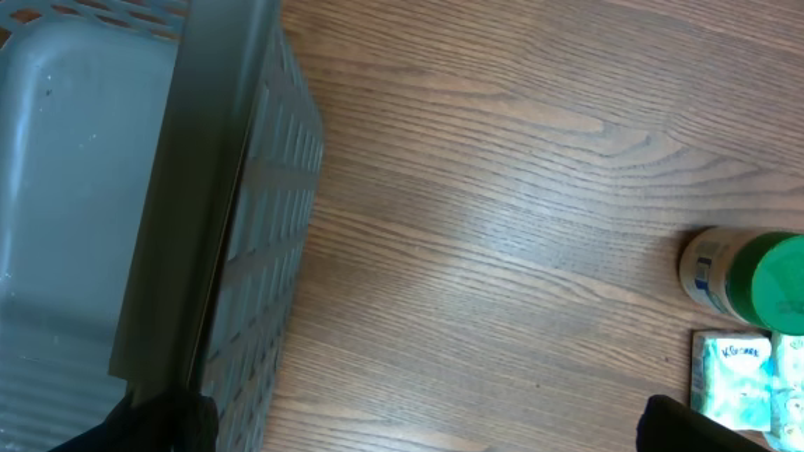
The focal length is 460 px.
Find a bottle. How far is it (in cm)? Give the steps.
Pixel: (773, 277)
Edge pixels: (759, 326), (773, 232)
Size in pixels = √((773 - 759)² + (326 - 232)²) = 95 px
True size ≈ 6.2 cm
Distance from the camera = focal length × true size / size in pixels = 460 × 6.2 / 95 = 30.0 cm
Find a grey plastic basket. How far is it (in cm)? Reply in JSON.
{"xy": [147, 135], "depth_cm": 35.1}
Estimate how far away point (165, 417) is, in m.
0.083
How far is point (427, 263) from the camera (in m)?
0.374
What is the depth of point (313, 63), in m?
0.357
